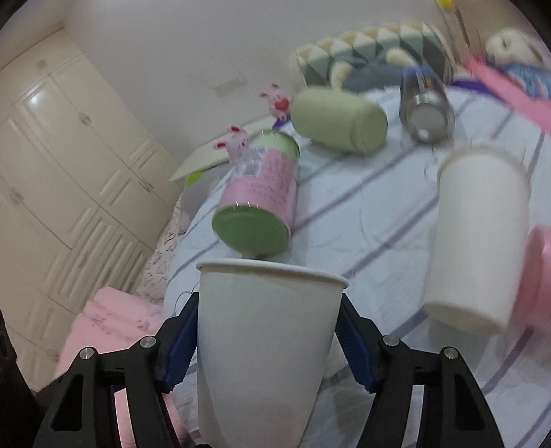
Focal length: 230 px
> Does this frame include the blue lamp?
no
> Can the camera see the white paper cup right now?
yes
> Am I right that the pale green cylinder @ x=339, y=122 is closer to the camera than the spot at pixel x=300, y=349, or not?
no
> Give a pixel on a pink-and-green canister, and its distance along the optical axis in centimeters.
x=261, y=204, 16.7 cm
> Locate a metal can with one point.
x=424, y=104
